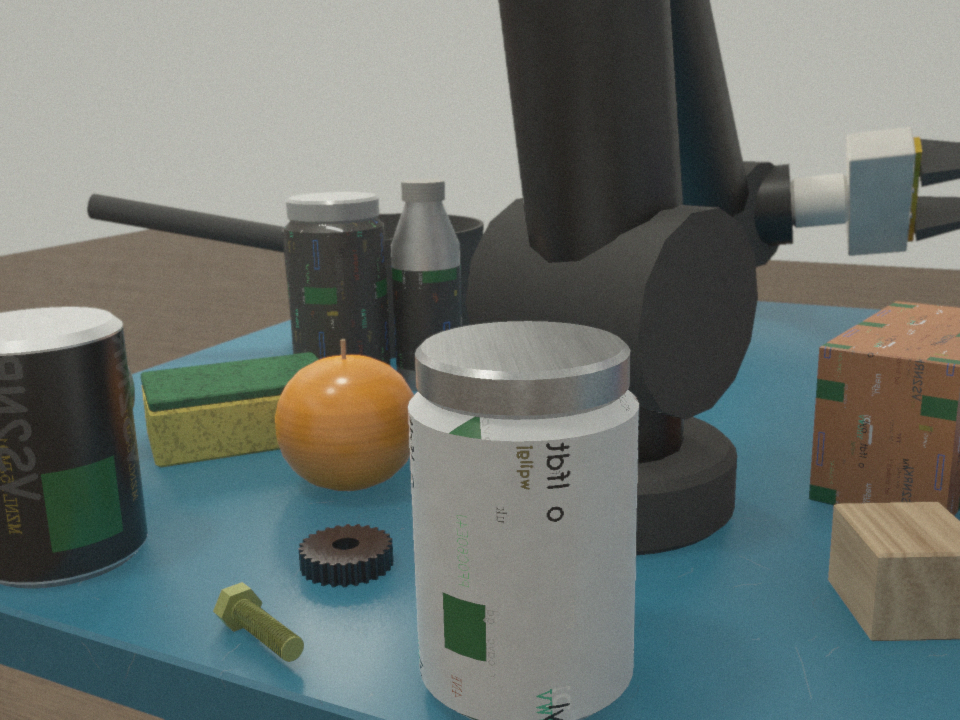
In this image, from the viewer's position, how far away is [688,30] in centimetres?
55.8

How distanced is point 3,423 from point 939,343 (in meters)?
0.424

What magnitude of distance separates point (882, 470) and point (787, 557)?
0.074 meters

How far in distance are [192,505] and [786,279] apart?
4197 mm

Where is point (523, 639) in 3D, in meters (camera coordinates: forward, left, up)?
(0.311, -0.014, -0.088)

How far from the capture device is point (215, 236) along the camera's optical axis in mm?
842

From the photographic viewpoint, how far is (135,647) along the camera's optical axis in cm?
38.2

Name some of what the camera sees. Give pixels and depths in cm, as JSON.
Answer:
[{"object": "jar", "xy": [337, 275], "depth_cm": 65.2}, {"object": "bolt", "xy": [254, 620], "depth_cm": 37.7}]

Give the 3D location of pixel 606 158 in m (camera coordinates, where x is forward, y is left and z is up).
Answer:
(0.413, -0.053, 0.084)

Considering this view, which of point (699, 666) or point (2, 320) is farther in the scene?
point (2, 320)

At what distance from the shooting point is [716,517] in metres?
0.457

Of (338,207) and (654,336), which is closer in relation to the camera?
(654,336)

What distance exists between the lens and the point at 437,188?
2.208 feet

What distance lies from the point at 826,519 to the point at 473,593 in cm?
23.8

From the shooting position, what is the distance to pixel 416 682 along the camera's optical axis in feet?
1.163

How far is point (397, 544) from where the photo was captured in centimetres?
46.3

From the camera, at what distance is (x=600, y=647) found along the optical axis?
0.320 meters

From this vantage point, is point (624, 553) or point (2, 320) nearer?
point (624, 553)
